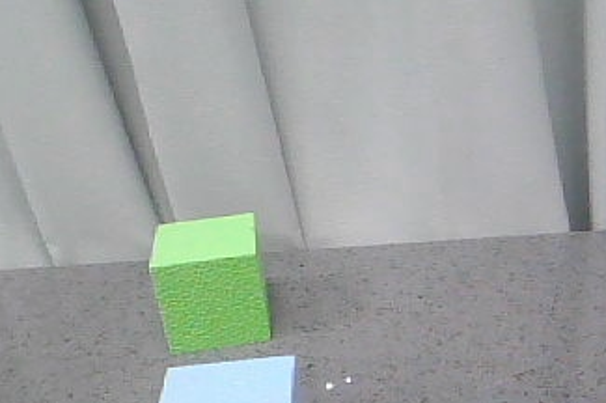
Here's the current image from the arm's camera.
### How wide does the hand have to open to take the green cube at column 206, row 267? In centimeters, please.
6.2 cm.

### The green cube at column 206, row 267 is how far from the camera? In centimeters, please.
53.2 cm.

